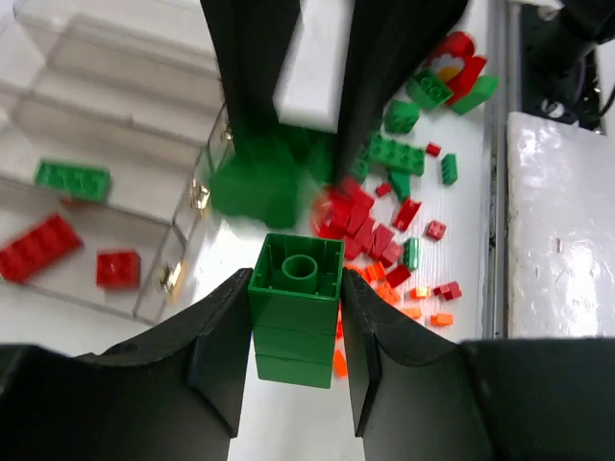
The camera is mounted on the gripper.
Q1. the dark green stacked plastic brick at x=293, y=322 or the spot at pixel x=387, y=251 nearer to camera
A1. dark green stacked plastic brick at x=293, y=322

Q2. Which is the more faraway one, the spot at pixel x=457, y=427 or the spot at pixel x=514, y=90?
A2. spot at pixel x=514, y=90

Q3. What's the depth of the spot at pixel x=120, y=49 in this frame in centimeters? Digits only.
A3. 43

Q4. Given the spot at pixel x=545, y=52 and the spot at pixel x=212, y=326, return the one closer to the camera.
A4. spot at pixel x=212, y=326

